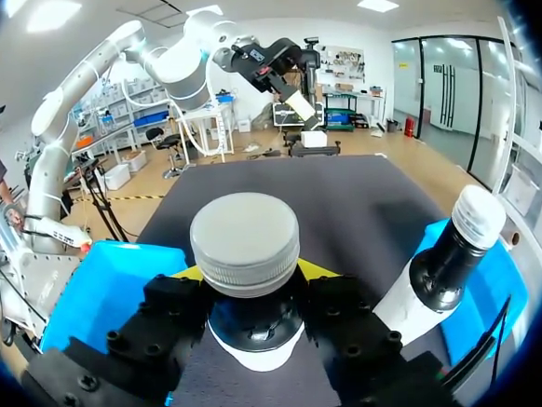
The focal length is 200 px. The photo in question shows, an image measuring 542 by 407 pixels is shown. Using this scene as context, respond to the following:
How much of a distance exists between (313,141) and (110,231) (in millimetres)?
2330

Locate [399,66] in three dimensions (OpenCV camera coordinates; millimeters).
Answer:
(2995, -3045, 2951)

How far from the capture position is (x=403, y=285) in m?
0.12

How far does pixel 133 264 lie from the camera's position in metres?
0.23

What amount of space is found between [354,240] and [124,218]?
2013mm

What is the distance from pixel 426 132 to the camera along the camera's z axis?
112.24 inches

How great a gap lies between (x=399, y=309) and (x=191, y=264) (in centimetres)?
28.1

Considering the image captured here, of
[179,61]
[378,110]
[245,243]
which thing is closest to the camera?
[245,243]

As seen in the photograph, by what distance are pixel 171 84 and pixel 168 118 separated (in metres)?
3.78

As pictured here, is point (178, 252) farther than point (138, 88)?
No

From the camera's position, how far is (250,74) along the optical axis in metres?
0.27

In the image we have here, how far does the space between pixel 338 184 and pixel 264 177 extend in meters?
0.19

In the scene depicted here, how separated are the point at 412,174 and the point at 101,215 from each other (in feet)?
10.38

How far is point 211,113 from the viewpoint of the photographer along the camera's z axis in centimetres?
183.4

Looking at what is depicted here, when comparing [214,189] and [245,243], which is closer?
[245,243]

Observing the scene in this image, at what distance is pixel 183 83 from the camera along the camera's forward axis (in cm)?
31.8

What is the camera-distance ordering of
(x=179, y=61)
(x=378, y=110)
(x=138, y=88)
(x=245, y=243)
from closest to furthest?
(x=245, y=243) < (x=179, y=61) < (x=138, y=88) < (x=378, y=110)

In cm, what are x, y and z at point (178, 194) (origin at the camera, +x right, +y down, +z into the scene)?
(-23.2, -2.1, 45.6)

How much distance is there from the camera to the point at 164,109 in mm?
3389

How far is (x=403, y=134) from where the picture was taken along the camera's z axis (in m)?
3.33

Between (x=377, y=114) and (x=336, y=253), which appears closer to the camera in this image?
(x=336, y=253)

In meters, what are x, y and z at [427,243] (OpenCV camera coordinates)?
(0.230, 0.063, 0.217)

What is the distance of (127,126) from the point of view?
2.39 metres
